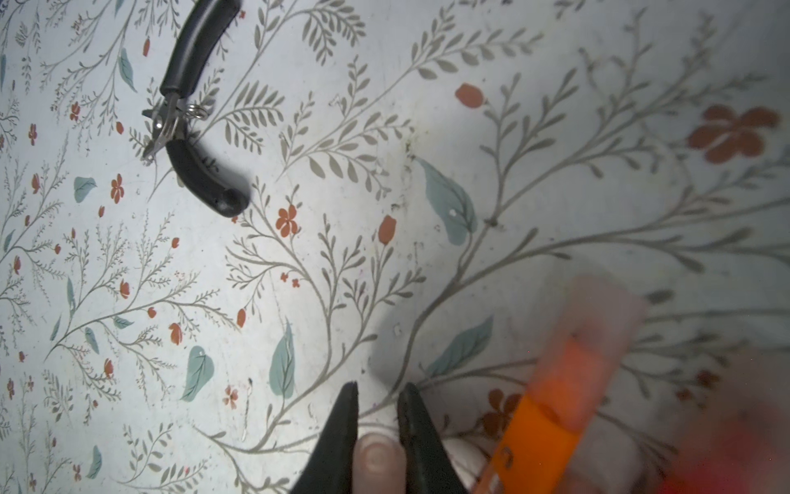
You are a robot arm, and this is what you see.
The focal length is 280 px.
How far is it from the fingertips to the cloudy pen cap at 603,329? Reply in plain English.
The cloudy pen cap at 603,329 lies roughly 69 millimetres from the fingertips.

